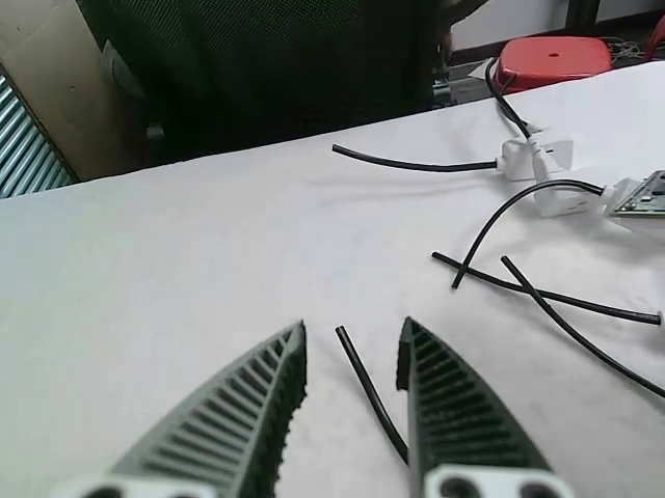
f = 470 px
what is distance of pixel x=94, y=115 to the camera

Approximately 117.2 cm.

Pick the nearer of pixel x=388, y=23 and pixel x=11, y=97.

Pixel x=388, y=23.

Which lies at a shorter distance from the camera: pixel x=643, y=24 or pixel x=453, y=229?

Pixel x=453, y=229.

I want to know how far pixel x=643, y=24 is from pixel x=82, y=432.

Approximately 262.3 cm.

depth check: pixel x=650, y=89 beyond pixel x=82, y=432? True or false?

True.

What distance is there between pixel x=94, y=115 and pixel x=11, y=97?

Approximately 24.1 cm.

